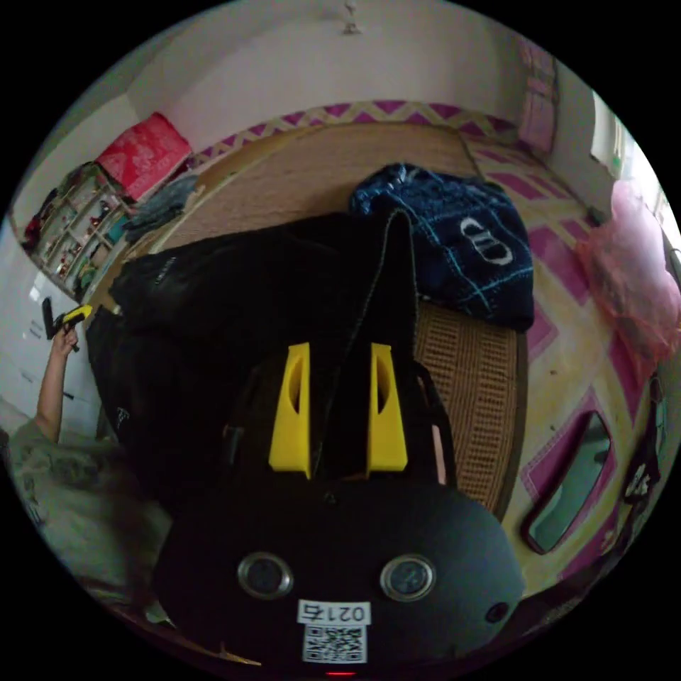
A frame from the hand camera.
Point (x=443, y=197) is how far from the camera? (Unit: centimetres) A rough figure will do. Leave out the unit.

24

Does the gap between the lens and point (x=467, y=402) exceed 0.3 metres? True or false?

False

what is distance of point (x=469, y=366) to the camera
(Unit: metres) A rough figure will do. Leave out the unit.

0.20

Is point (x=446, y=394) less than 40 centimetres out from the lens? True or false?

True

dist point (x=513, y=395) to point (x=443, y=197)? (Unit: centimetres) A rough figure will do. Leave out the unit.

30

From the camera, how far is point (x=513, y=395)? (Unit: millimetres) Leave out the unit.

176

